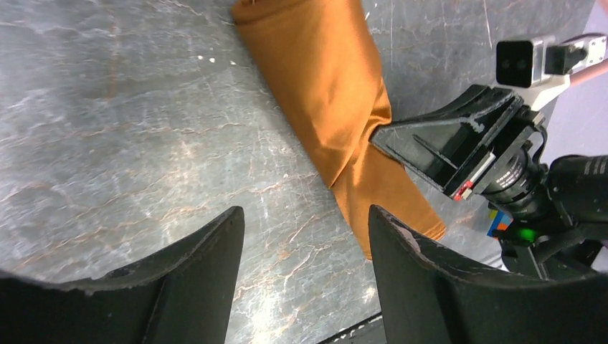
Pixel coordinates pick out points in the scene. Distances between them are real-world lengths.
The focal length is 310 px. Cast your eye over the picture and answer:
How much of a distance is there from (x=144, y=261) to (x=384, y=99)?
0.704ft

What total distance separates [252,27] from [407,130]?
145 mm

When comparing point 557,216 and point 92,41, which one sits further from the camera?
point 557,216

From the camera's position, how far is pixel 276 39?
0.187 meters

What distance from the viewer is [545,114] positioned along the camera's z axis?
60.5 centimetres

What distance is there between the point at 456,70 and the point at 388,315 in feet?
1.090

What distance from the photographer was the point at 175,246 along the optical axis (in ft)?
0.313

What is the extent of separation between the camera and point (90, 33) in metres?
0.151

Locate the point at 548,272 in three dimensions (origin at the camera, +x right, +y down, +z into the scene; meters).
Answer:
(0.233, 0.097, 0.298)

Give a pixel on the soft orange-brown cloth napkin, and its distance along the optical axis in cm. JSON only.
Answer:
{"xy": [325, 94], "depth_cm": 20.9}

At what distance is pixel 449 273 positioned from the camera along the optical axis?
0.071 m

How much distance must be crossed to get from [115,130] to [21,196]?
54 millimetres

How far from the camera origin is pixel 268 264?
0.272 m

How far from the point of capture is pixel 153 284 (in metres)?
0.062

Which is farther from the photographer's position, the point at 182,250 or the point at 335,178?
the point at 335,178

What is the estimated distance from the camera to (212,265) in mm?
99

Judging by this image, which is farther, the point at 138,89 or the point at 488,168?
the point at 488,168

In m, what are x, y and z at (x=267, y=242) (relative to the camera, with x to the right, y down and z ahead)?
(-0.035, 0.059, 0.265)
